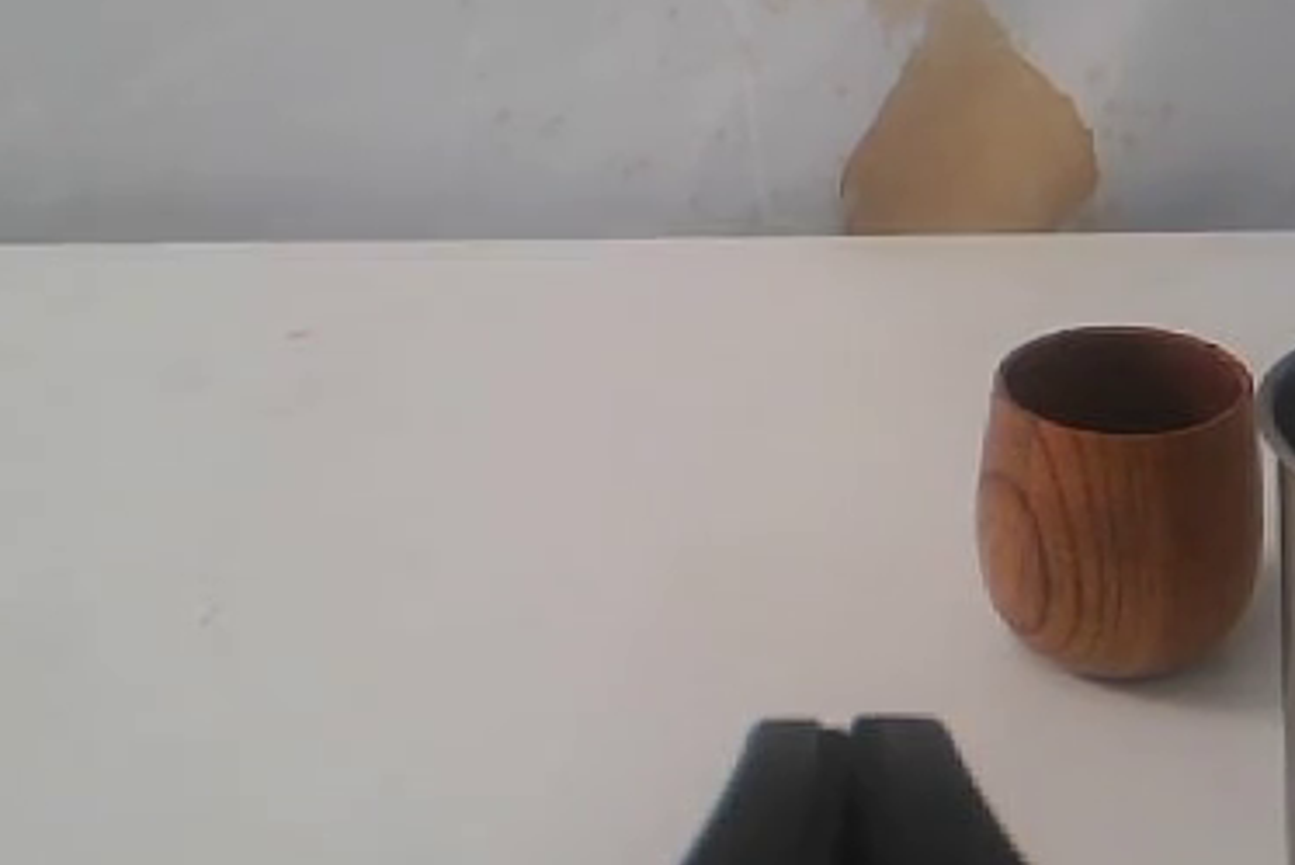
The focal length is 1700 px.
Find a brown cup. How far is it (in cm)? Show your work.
Position in the image: (1119, 484)
Edges: (1119, 328), (1119, 679)
Size in the image = 679 - 328 = 351 px
Real size ≈ 9.1 cm
Distance from the camera = focal length · real size / size in the image = 1700 · 9.1 / 351 = 44.1 cm
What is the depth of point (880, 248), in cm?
71.7
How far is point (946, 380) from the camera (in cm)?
60.7
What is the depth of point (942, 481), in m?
0.542
